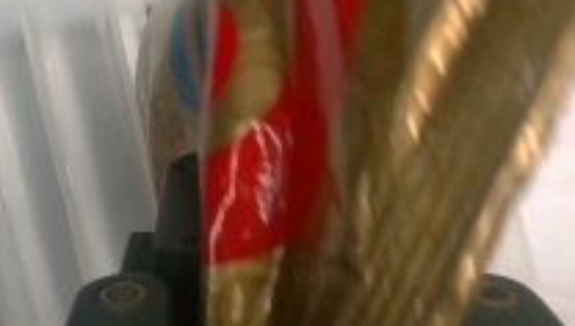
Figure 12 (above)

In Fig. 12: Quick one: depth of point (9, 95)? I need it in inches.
around 8 in

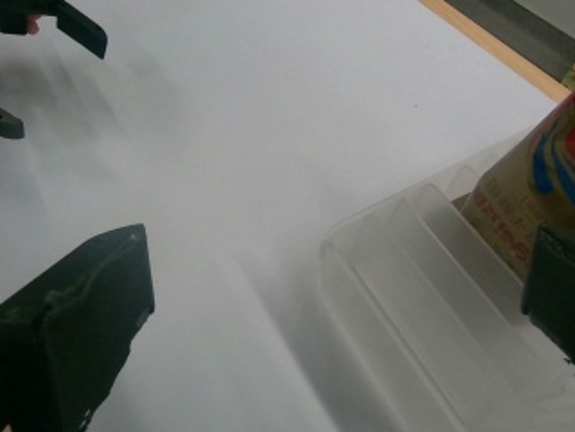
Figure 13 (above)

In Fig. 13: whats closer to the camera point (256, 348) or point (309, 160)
point (256, 348)

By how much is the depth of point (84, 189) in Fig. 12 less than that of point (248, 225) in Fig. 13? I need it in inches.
3 in

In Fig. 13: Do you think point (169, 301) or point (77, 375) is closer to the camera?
point (77, 375)

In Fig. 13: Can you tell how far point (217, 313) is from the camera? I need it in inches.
around 10 in

